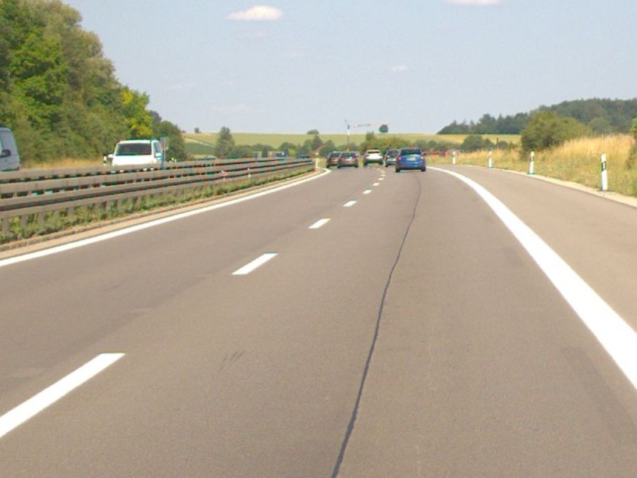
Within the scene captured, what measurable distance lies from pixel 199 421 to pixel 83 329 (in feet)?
22.3

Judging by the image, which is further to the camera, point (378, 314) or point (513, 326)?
point (378, 314)

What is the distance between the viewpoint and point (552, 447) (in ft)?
42.2

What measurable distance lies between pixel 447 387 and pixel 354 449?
3085 millimetres

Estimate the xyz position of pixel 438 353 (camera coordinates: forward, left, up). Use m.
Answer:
(18.40, -0.82, -0.78)

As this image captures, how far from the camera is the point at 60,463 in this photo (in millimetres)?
12587

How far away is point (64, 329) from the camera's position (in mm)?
20929

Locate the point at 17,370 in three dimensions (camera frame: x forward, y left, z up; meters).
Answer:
(17.61, 1.96, -0.85)

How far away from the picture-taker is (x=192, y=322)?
21.8m

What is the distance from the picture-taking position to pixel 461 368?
56.8ft

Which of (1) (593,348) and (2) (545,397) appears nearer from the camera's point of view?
(2) (545,397)

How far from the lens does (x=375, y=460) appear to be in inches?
492

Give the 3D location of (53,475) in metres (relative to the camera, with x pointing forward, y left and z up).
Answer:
(12.03, 1.18, -1.04)

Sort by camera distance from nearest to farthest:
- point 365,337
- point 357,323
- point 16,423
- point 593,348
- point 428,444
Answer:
point 428,444, point 16,423, point 593,348, point 365,337, point 357,323

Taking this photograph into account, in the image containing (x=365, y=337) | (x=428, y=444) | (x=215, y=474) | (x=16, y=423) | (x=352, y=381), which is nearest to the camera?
(x=215, y=474)

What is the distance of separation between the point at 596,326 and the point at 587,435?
7.00 metres

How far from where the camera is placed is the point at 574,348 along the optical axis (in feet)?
60.8

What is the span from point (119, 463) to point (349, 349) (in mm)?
6521

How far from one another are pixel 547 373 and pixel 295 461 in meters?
4.66

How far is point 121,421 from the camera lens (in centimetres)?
1432

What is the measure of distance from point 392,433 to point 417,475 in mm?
1726

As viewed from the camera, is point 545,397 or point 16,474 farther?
point 545,397

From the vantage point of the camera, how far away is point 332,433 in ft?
45.0
